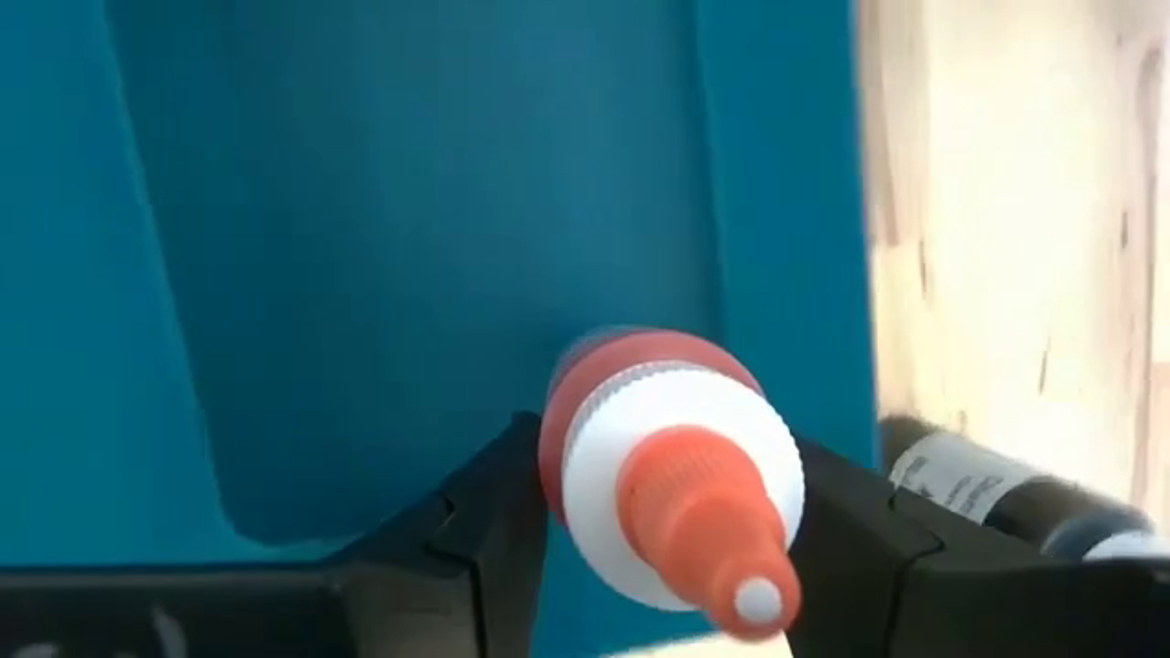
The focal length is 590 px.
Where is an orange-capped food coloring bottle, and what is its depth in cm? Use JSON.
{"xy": [671, 474], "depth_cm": 6.7}
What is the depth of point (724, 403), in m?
0.074
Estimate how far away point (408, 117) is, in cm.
17.3
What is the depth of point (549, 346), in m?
0.189
